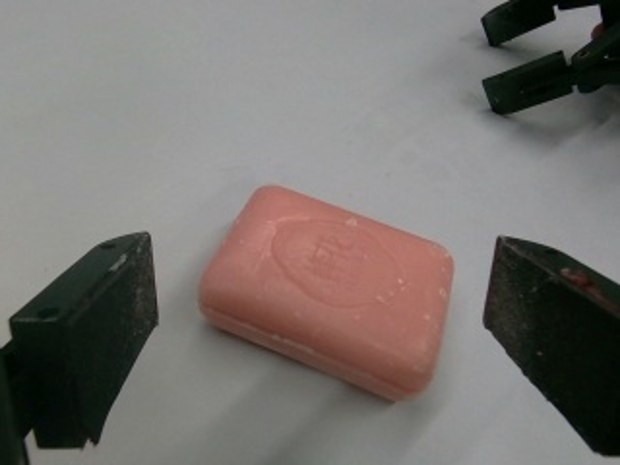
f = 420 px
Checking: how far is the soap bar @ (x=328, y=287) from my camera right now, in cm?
approximately 13 centimeters
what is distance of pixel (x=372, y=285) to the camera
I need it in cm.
approximately 14 centimeters
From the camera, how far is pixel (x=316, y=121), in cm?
approximately 22 centimeters
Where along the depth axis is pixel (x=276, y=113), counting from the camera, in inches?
approximately 9 inches
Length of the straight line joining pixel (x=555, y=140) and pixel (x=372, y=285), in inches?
approximately 7 inches
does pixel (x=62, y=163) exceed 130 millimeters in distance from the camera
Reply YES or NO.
YES
